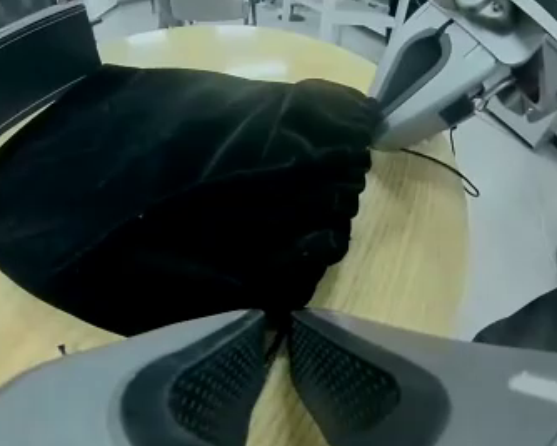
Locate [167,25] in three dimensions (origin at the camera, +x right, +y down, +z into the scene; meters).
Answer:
(-1.217, -2.110, 2.090)

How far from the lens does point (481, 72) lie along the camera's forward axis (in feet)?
0.337

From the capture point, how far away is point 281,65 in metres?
0.276

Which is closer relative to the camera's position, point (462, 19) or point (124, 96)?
point (462, 19)

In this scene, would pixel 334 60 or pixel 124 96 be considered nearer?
pixel 124 96

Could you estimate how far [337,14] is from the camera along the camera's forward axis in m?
1.076

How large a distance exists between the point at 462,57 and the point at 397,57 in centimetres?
5.3

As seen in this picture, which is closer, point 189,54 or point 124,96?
point 124,96

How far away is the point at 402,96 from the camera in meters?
0.150

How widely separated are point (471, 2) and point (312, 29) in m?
3.499

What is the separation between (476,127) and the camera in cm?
153.4

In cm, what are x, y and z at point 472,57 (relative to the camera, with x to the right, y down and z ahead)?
(11.4, -9.1, 10.5)

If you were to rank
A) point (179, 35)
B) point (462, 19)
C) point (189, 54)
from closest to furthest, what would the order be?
point (462, 19)
point (189, 54)
point (179, 35)

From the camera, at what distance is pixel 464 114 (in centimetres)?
12.9

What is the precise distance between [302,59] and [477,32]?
0.781ft

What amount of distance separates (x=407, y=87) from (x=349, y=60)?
181 millimetres

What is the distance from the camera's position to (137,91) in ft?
0.670

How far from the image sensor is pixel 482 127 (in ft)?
5.041

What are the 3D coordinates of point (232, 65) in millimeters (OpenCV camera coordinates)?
(-57, -192, 270)

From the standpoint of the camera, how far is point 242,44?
0.319m

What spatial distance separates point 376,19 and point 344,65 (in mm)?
1326

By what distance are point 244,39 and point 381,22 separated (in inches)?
52.08

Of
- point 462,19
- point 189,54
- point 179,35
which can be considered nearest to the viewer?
point 462,19
